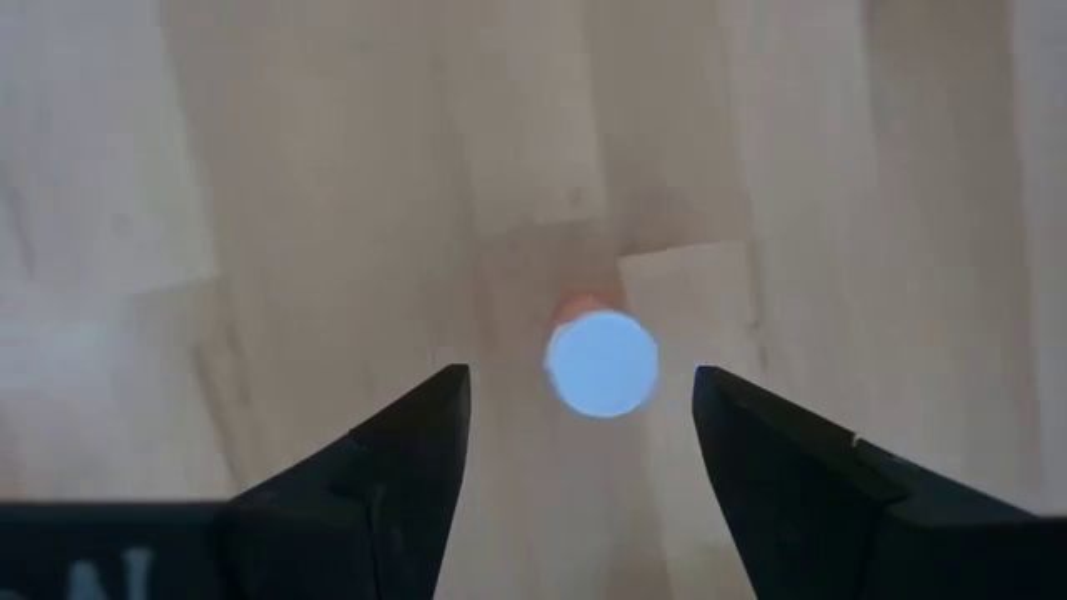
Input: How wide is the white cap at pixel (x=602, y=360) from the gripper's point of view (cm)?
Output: Around 2.7 cm.
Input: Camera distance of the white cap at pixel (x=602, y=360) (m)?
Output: Around 0.133 m.
